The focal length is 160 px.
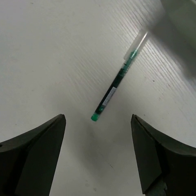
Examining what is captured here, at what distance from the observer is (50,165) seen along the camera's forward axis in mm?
114

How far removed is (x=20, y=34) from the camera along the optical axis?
245mm

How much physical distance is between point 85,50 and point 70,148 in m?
0.155

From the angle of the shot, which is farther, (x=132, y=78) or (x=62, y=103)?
(x=62, y=103)

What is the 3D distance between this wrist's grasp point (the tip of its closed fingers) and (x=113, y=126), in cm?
9.3

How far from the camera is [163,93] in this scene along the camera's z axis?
21.4cm

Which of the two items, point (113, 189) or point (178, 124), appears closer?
point (178, 124)

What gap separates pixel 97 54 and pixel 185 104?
139mm

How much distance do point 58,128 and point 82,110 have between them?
112mm

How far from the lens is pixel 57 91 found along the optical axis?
0.811 ft

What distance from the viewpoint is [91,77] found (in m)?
0.232

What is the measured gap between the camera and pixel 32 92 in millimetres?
257

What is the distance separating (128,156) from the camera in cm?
24.0

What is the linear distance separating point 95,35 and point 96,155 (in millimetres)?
179

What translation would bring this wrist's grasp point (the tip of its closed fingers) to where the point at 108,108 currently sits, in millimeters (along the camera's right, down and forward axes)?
(15, -3, 85)

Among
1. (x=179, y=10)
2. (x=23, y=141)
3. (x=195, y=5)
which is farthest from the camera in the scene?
(x=179, y=10)

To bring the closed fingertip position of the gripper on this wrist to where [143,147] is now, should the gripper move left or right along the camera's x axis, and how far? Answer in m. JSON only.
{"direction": "right", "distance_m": 0.031}

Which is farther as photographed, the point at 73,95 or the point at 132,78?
the point at 73,95

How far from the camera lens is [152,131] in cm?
10.1

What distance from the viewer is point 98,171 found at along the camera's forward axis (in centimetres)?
25.4

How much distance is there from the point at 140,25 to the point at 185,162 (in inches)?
7.75

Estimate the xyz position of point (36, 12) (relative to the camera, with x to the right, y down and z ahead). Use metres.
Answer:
(-0.089, -0.124, 0.235)

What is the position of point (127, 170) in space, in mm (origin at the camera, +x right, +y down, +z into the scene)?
(45, 112, 243)

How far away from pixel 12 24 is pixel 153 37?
208 millimetres

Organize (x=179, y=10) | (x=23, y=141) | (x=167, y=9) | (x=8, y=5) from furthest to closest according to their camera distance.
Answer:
(x=8, y=5) > (x=167, y=9) > (x=179, y=10) > (x=23, y=141)

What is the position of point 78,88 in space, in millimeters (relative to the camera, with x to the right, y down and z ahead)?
(-29, -14, 239)

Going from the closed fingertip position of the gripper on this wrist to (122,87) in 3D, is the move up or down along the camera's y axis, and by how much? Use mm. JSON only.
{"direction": "up", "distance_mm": 34}
